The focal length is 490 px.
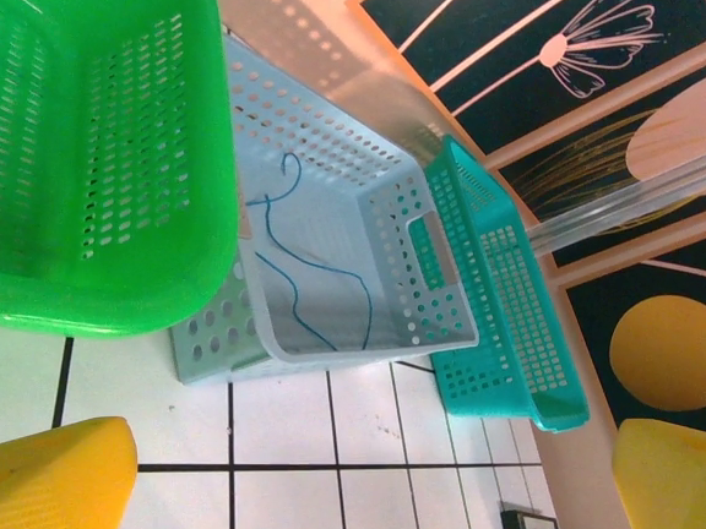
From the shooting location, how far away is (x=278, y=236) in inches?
15.82

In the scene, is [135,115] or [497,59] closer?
[135,115]

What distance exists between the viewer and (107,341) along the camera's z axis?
0.254m

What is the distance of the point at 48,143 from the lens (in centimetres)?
26.3

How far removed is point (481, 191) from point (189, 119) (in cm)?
53.5

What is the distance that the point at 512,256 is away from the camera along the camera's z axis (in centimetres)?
73.5

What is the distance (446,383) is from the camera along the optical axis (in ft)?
1.725

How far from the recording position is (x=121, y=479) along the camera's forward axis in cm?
9.1

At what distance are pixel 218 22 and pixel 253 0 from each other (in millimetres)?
206

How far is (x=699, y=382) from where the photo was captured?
69.4 cm

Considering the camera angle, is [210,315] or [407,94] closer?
[210,315]

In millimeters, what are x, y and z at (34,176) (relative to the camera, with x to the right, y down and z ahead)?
(-163, -45, 251)

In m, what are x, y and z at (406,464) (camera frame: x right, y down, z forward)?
(0.048, 0.179, 0.430)

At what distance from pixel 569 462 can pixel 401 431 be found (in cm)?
46.3

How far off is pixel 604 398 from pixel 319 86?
2.112 feet

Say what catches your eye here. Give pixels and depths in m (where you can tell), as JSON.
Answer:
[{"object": "pale blue basket", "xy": [405, 251], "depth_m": 0.510}, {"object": "dark blue wire", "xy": [297, 295]}, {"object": "teal basket", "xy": [503, 288]}, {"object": "green basket", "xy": [123, 305], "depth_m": 0.160}]

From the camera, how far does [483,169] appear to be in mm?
666

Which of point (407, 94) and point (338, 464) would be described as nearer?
point (338, 464)
